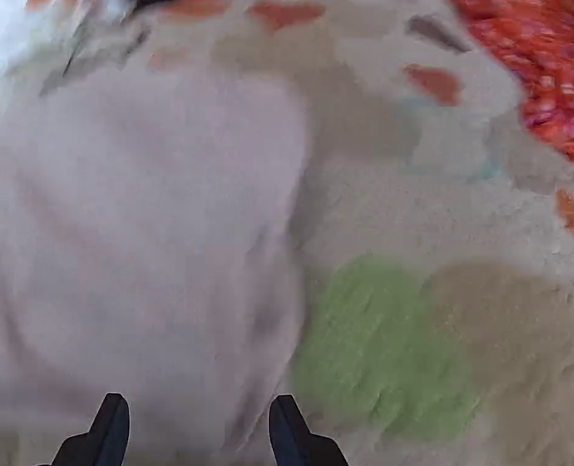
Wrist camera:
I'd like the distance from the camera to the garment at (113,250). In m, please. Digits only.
0.146
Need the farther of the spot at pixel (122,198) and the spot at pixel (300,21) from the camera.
spot at pixel (300,21)
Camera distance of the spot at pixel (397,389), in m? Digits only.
0.157
